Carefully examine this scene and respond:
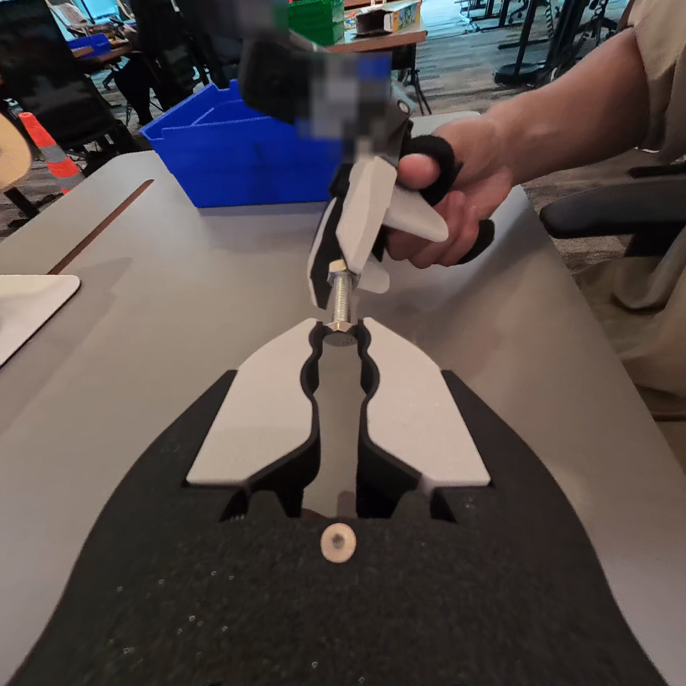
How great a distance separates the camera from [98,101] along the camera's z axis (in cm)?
208.2

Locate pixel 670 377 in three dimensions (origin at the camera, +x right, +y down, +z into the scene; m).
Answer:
(0.262, 0.028, 0.230)

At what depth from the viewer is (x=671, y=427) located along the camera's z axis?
23.5 centimetres

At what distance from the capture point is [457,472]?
64mm

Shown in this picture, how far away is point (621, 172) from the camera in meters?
1.62

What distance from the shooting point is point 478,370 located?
0.21 meters

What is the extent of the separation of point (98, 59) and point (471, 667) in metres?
3.77

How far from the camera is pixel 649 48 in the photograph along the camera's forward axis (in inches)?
9.15

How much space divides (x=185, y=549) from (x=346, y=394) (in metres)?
0.17

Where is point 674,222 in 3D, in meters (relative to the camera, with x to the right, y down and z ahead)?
(0.395, -0.143, 0.343)

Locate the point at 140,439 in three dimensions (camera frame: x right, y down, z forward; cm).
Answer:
(-15.0, 7.2, 21.3)

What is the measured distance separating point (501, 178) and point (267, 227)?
26.7 cm

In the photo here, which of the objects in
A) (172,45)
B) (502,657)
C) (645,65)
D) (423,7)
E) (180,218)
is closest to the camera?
(502,657)

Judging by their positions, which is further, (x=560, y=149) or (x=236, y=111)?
(x=236, y=111)

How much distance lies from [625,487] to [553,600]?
0.17m

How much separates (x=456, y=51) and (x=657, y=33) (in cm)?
511.5

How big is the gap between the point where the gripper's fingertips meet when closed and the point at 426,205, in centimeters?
8.5

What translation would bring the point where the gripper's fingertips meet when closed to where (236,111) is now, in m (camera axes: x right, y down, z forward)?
(-0.176, -0.377, 0.337)

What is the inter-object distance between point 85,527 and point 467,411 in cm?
24.2

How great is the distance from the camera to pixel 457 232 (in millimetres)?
204

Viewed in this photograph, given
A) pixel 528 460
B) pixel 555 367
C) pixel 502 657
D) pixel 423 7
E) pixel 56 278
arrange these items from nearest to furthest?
pixel 502 657
pixel 528 460
pixel 555 367
pixel 56 278
pixel 423 7

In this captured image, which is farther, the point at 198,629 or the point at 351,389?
the point at 351,389

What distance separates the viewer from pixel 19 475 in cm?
20.8

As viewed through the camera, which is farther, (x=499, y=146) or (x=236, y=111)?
(x=236, y=111)

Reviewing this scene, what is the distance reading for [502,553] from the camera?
0.157 feet

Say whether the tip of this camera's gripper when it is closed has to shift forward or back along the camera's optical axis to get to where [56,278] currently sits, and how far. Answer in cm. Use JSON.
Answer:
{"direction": "forward", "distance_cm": 21.1}

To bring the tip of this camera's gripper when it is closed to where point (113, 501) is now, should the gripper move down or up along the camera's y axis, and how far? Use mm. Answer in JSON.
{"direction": "down", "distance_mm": 42}
